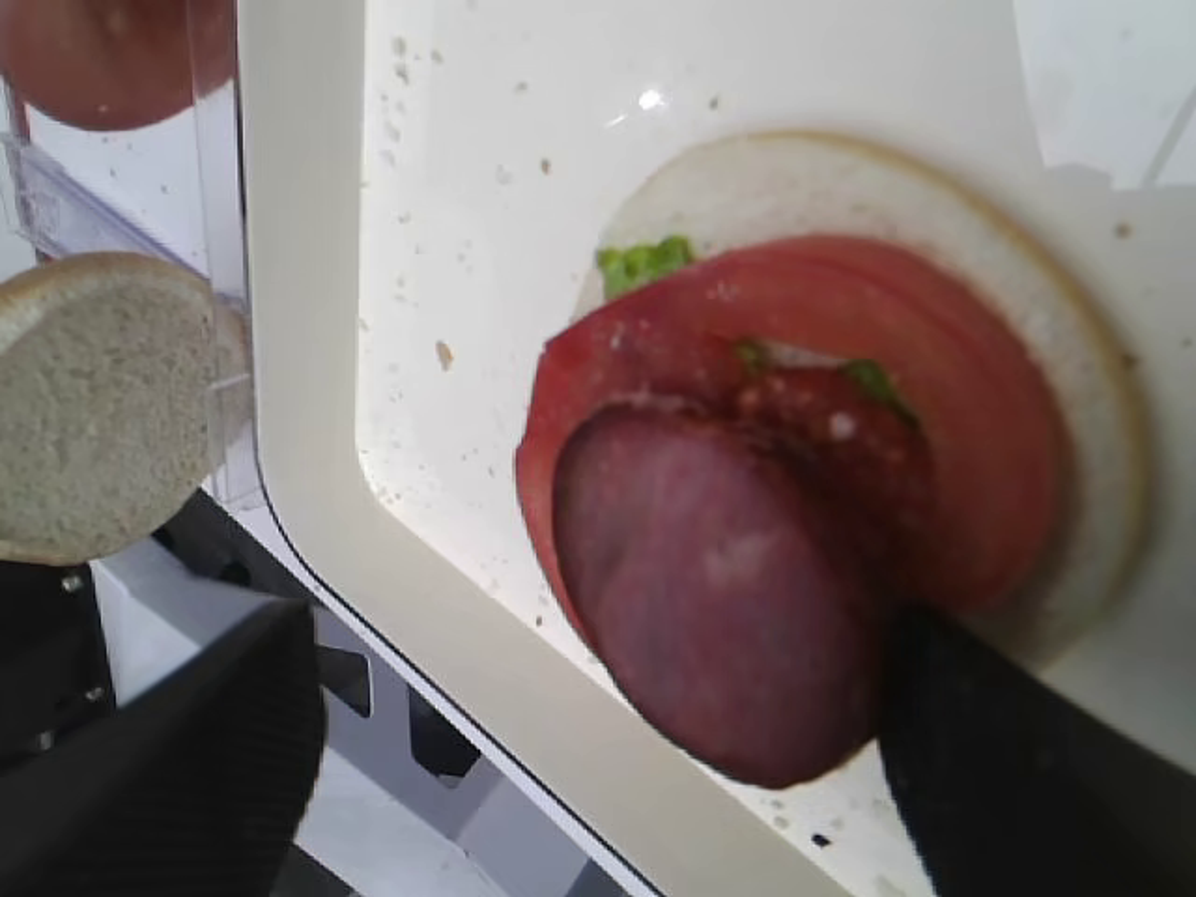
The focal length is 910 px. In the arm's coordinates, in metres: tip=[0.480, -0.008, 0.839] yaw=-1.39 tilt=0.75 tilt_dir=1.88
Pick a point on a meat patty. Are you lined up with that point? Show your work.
Meat patty: pixel (720, 598)
Spot straight below the gripper: (649, 636)
Gap right in the picture ≈ 0.010 m
Gap up in the picture ≈ 0.010 m
Picture right, in the arm's axes = (cos(yaw), sin(yaw)) = (cos(-1.39), sin(-1.39)) = (0.180, -0.984)
Picture up, in the arm's axes = (-sin(yaw), cos(yaw)) = (0.984, 0.180)
Move = gap right · picture right + gap up · picture up = 0.010 · (0.180, -0.984) + 0.010 · (0.984, 0.180) = (0.012, -0.008) m
New position = tip + move = (0.480, -0.008) + (0.012, -0.008) = (0.492, -0.016) m
Distance to move = √(0.012² + (-0.008)²) = 0.014 m
Lined up (within 0.02 m)? 0.014 < 0.02, so yes
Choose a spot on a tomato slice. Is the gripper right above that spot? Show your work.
Tomato slice: pixel (991, 384)
Spot straight below the gripper: (649, 636)
Gap right in the picture ≈ 0.028 m
Gap up in the picture ≈ 0.039 m
Picture right, in the arm's axes = (cos(yaw), sin(yaw)) = (cos(-1.39), sin(-1.39)) = (0.180, -0.984)
Picture up, in the arm's axes = (-sin(yaw), cos(yaw)) = (0.984, 0.180)
Move = gap right · picture right + gap up · picture up = 0.028 · (0.180, -0.984) + 0.039 · (0.984, 0.180) = (0.043, -0.021) m
New position = tip + move = (0.480, -0.008) + (0.043, -0.021) = (0.523, -0.029) m
Distance to move = √(0.043² + (-0.021)²) = 0.048 m
Lined up (within 0.02 m)? 0.048 ≥ 0.02, so no
